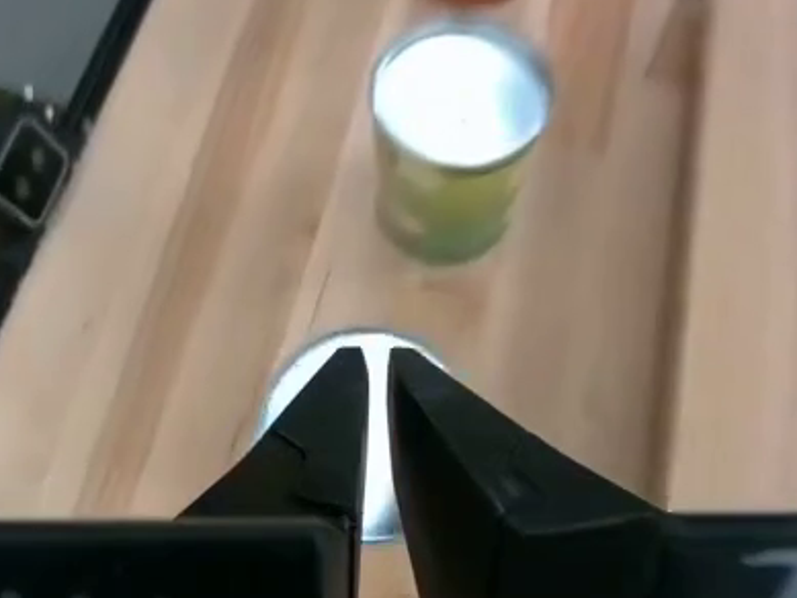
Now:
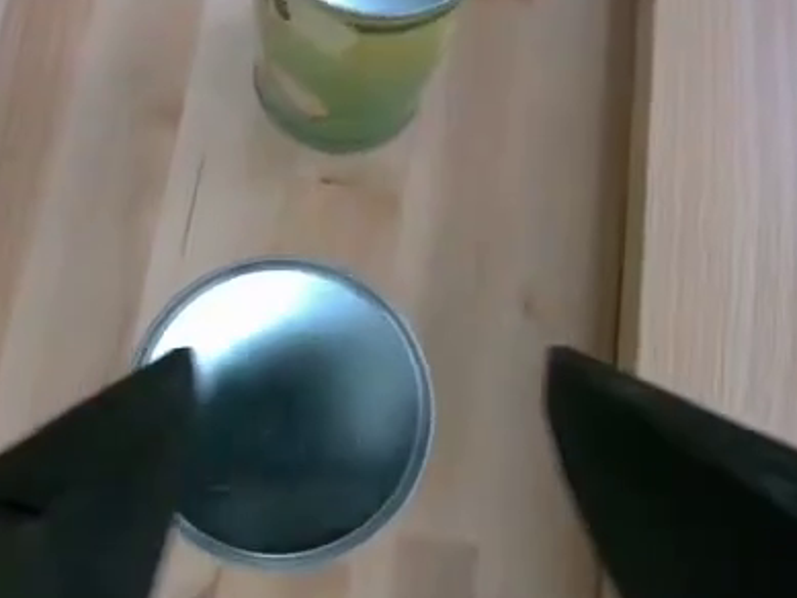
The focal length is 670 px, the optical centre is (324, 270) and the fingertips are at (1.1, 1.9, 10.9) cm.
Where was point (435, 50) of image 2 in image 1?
[505, 191]
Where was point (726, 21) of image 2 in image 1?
[767, 176]
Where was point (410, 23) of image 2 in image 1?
[482, 171]
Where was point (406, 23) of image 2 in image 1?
[479, 171]
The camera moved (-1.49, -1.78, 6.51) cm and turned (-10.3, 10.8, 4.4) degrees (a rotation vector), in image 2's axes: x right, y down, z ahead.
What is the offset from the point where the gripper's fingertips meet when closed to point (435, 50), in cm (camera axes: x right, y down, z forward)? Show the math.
Match in image 1: (505, 191)
Lens distortion: small
With the camera's turn undone = (505, 191) rotated by (10.3, -10.8, -4.4) degrees = (368, 60)
Shift in x = 368 − 435 = -67 px
Pixels from centre = 368 − 324 = 44 px
Depth = (focal length × move right − pixels from centre × move ahead) / shift = (670 × (-1.49) − 44 × 6.51) / (-67) = (-998.3 − 286.44) / (-67) = -1284.74 / (-67) = 19.2 cm
Right of the camera = (x − centre x) × depth / focal length = (435 − 324) × 19.2 / 670 = 3.2 cm
Down from the camera = (y − centre y) × depth / focal length = (50 − 270) × 19.2 / 670 = -6.3 cm
From the fingertips = (right, down, depth) − fingertips = (3.2, -6.3, 19.2) − (1.1, 1.9, 10.9) = (2.1, -8.2, 8.3) cm
Between the fingers? no
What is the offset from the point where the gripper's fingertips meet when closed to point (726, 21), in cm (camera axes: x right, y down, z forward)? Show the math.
Match in image 1: (767, 176)
Lens distortion: small
With the camera's turn undone = (767, 176) rotated by (10.3, -10.8, -4.4) degrees = (606, 36)
Shift in x = 606 − 726 = -120 px
Pixels from centre = 606 − 324 = 282 px
Depth = (focal length × move right − pixels from centre × move ahead) / shift = (670 × (-1.49) − 282 × 6.51) / (-120) = (-998.3 − 1835.82) / (-120) = -2834.12 / (-120) = 23.6 cm
Right of the camera ≈ 14.3 cm
Down from the camera ≈ -8.9 cm
From the fingertips = (right, down, depth) − fingertips = (14.3, -8.9, 23.6) − (1.1, 1.9, 10.9) = (13.2, -10.8, 12.7) cm
Between the fingers? no
